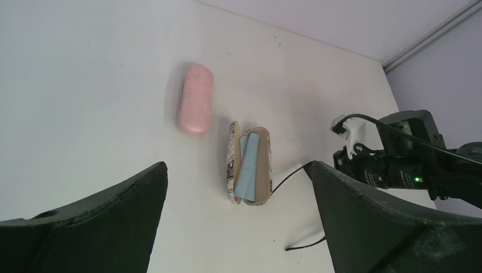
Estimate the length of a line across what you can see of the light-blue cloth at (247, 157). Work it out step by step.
Physical size ≈ 13.1 cm
Endpoints: (244, 199), (249, 135)
Apparent size = √((249 − 244)² + (199 − 135)²) = 64 px
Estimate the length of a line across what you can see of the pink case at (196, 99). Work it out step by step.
Physical size ≈ 5.9 cm
Endpoints: (182, 97), (212, 102)
Apparent size = √((212 − 182)² + (102 − 97)²) = 30 px
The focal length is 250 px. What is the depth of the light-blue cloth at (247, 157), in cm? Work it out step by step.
Distance from the camera = focal length × physical size / apparent size = 250 × 13.1 / 64 = 51.2 cm
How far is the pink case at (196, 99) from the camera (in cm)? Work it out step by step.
Distance from the camera = focal length × physical size / apparent size = 250 × 5.9 / 30 = 49.2 cm
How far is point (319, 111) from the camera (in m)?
0.658
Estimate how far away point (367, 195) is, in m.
0.092
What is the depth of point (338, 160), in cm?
44.5
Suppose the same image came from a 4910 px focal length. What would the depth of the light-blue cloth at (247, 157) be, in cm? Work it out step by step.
Distance from the camera = focal length × physical size / apparent size = 4910 × 13.1 / 64 = 1005.0 cm
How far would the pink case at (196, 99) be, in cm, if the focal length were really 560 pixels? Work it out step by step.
Distance from the camera = focal length × physical size / apparent size = 560 × 5.9 / 30 = 110.1 cm
